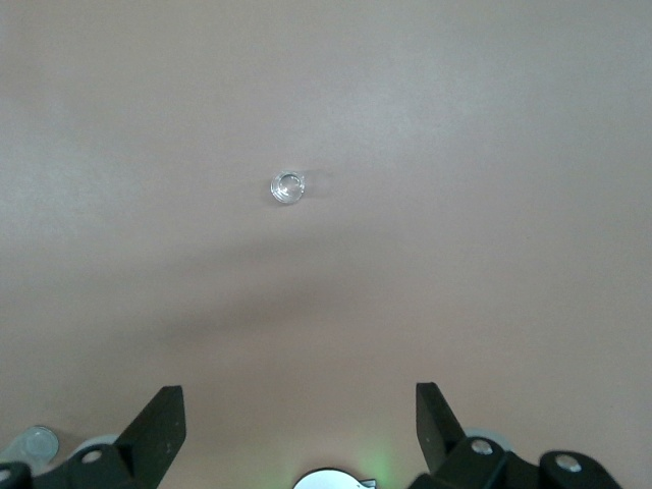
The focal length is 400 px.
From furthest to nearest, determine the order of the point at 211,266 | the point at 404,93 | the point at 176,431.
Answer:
1. the point at 211,266
2. the point at 404,93
3. the point at 176,431

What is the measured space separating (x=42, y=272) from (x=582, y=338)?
0.953 meters

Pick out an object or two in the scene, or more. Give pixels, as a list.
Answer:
- small clear glass (287,188)

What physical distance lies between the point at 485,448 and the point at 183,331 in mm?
663

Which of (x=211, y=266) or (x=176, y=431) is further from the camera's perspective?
(x=211, y=266)

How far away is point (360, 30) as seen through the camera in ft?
1.965

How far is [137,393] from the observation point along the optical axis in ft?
2.333

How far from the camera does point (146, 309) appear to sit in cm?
68.0

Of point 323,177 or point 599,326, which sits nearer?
point 323,177

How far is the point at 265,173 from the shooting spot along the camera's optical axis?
0.638 m

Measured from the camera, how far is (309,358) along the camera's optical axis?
70.1 centimetres

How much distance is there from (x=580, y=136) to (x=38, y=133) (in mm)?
874

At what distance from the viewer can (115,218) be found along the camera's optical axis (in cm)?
65.0

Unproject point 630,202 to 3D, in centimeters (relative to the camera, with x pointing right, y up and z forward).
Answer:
(50.7, 7.4, 65.6)

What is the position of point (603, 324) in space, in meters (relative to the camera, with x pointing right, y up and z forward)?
(0.491, -0.140, 0.696)

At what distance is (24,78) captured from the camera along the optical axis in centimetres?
60.8

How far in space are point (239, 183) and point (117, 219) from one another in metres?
0.214

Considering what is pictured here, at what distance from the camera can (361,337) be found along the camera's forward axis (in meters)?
0.695
